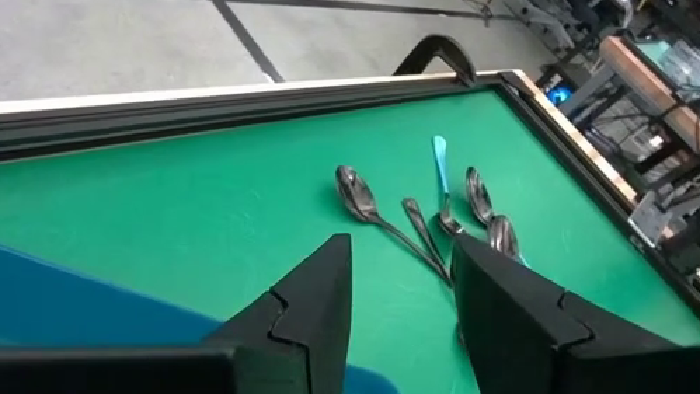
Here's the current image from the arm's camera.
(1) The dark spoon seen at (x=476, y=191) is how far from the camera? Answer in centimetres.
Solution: 47.9 cm
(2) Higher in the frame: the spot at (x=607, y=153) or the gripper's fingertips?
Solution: the spot at (x=607, y=153)
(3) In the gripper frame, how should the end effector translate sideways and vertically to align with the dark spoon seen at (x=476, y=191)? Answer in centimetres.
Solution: 11.0 cm to the right, 12.4 cm down
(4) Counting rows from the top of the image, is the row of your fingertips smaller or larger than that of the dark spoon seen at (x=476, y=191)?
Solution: larger
